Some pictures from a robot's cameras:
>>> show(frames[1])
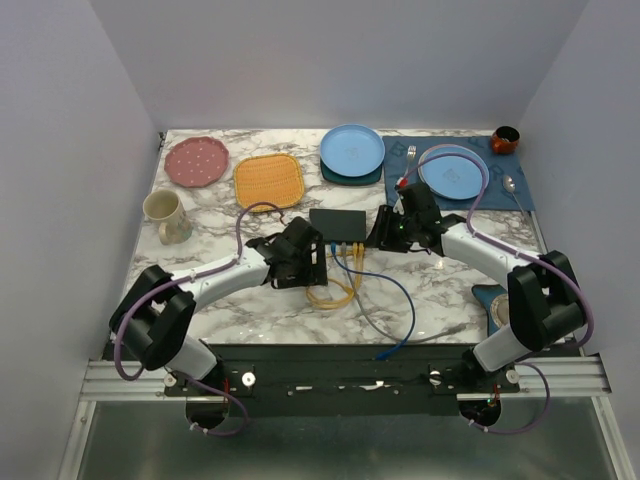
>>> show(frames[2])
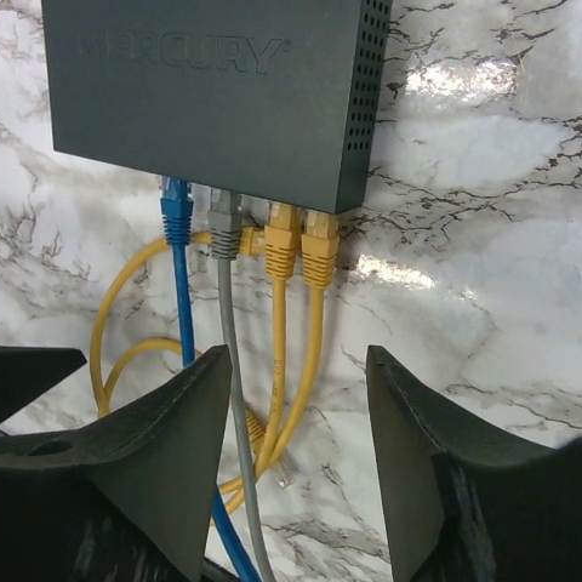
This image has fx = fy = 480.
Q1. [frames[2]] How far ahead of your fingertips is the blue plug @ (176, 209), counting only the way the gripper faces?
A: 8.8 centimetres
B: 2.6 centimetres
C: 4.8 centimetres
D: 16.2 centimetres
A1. A: 8.8 centimetres

